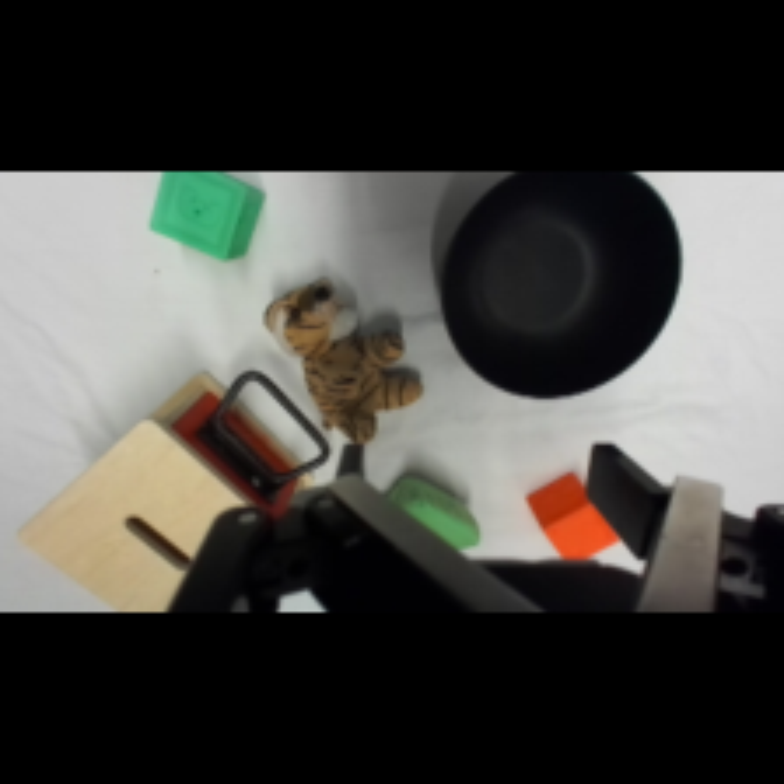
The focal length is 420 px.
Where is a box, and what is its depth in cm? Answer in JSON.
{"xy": [127, 512], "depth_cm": 32.2}
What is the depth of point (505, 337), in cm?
38.2
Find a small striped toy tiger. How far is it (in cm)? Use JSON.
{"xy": [344, 362], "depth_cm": 34.1}
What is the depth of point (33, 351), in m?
0.386
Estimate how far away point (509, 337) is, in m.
0.383
